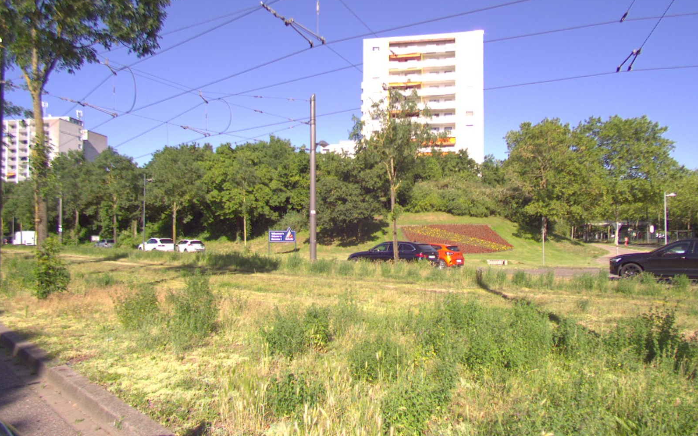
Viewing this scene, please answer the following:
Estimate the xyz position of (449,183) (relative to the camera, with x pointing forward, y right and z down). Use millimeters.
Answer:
(49835, 11537, -3782)

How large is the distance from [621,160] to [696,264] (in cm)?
5695

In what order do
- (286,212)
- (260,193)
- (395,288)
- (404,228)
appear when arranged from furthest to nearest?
(286,212)
(260,193)
(404,228)
(395,288)

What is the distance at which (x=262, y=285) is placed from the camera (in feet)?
41.7

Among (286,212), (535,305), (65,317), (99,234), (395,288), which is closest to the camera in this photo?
(65,317)

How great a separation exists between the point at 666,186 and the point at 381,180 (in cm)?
4592

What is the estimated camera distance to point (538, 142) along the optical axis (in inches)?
1577

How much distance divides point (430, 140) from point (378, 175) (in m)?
18.1

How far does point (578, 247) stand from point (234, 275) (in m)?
36.6

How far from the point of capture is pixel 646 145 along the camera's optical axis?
202 ft

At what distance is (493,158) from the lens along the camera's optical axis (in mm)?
58657

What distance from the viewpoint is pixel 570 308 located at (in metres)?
8.48

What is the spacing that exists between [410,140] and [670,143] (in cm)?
6187

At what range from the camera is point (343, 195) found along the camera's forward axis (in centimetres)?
3632

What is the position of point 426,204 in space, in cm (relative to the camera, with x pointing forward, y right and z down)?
(4691, 841, -136)

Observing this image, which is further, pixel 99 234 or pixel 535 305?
pixel 99 234

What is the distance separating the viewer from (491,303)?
9234 millimetres

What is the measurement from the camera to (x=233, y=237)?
5246cm

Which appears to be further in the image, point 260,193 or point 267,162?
point 267,162

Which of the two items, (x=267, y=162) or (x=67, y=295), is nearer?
(x=67, y=295)

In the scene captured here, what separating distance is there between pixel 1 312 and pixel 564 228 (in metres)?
54.1

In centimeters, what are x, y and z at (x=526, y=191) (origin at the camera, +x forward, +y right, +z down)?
(4231, 1736, -252)

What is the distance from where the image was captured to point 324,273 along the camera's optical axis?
16.0 m
